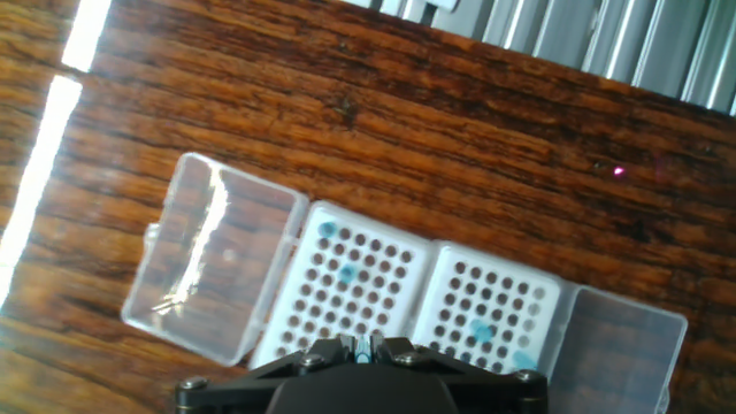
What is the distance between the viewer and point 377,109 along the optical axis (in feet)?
1.278

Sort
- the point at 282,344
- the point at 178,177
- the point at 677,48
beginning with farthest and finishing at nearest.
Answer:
the point at 677,48, the point at 178,177, the point at 282,344

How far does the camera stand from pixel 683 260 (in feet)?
1.285

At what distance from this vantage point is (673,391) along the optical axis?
391 millimetres

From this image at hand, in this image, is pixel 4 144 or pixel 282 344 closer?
pixel 282 344

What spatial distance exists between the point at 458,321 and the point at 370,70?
0.631 ft

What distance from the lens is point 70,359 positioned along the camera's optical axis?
38.8cm

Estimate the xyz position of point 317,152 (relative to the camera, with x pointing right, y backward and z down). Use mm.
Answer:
(-40, -389, -38)

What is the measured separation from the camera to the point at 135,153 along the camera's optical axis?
0.387 metres

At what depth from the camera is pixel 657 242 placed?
391mm

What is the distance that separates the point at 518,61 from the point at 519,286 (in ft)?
0.558

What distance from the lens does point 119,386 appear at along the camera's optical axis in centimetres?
38.8

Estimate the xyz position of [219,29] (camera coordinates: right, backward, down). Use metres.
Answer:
(-0.114, -0.387, -0.129)

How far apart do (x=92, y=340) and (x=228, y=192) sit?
0.491ft

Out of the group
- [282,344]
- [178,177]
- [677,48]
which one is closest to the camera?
[282,344]

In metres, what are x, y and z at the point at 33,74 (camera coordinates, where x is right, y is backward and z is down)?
(-0.251, -0.386, -0.095)

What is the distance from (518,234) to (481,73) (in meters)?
0.124

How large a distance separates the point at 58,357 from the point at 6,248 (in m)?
0.089

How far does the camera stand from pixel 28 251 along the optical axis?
15.24 inches

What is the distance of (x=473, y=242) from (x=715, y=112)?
0.208 metres

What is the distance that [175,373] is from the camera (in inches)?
15.32

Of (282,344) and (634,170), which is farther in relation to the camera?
(634,170)

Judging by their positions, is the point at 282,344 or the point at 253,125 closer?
the point at 282,344
